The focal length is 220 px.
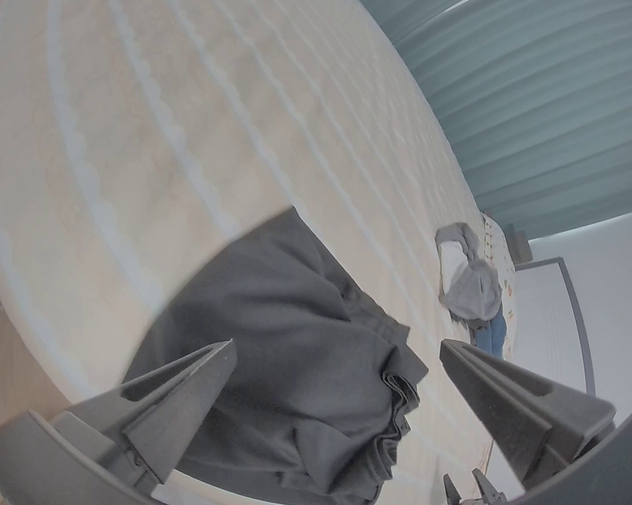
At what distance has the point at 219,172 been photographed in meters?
0.175

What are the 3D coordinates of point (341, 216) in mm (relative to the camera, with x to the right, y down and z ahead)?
(30, -43, 264)

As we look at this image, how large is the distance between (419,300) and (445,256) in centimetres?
14.1

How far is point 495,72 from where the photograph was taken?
807 millimetres

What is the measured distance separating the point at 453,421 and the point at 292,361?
0.498m

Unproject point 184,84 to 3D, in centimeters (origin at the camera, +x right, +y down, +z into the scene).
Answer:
(-12.8, -15.4, 15.9)

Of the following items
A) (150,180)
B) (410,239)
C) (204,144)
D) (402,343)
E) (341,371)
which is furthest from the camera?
(410,239)

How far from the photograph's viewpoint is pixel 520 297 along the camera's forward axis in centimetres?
97.3

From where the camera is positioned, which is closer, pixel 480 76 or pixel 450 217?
pixel 450 217

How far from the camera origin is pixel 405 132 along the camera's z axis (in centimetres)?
50.0

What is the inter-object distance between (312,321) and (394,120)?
1.684 feet

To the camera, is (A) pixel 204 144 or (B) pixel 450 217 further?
(B) pixel 450 217

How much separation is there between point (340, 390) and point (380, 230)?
216mm

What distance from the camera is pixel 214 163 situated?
6.79 inches

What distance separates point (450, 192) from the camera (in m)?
0.680

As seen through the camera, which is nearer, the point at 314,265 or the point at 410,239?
the point at 314,265

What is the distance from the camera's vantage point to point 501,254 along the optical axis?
88.1 centimetres

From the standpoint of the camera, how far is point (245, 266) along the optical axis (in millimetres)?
152

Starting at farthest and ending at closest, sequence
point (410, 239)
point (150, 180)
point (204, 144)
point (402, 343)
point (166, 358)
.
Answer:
point (410, 239)
point (402, 343)
point (204, 144)
point (150, 180)
point (166, 358)

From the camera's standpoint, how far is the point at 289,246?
0.178 meters

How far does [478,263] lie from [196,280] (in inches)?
22.23

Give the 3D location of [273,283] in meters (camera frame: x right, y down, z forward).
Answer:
(-0.030, 0.022, 0.157)

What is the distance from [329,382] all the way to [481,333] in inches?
21.74
